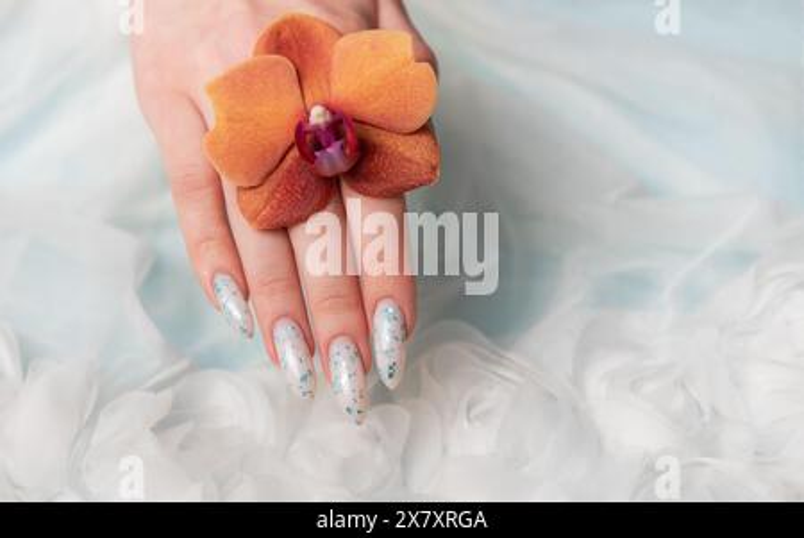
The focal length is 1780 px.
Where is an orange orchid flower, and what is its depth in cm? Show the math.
Location: (322, 120)
Edges: (206, 151), (436, 90)
Apparent span = √((436 − 206)² + (151 − 90)²) = 238 px
Physical span ≈ 6.7 cm
Depth = focal length × physical span ÷ apparent span = 1780 × 6.7 ÷ 238 = 50.1 cm
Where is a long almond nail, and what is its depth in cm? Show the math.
Location: (349, 378)
Edges: (340, 336), (360, 422)
Apparent span = √((360 − 340)² + (422 − 336)²) = 88 px
Physical span ≈ 2.5 cm
Depth = focal length × physical span ÷ apparent span = 1780 × 2.5 ÷ 88 = 50.6 cm
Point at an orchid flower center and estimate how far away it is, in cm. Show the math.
Location: (327, 142)
Edges: (311, 109), (343, 172)
Apparent span = √((343 − 311)² + (172 − 109)²) = 71 px
Physical span ≈ 2.0 cm
Depth = focal length × physical span ÷ apparent span = 1780 × 2.0 ÷ 71 = 50.1 cm
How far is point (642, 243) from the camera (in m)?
0.60
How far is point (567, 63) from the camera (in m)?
0.65
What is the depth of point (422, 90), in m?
0.50
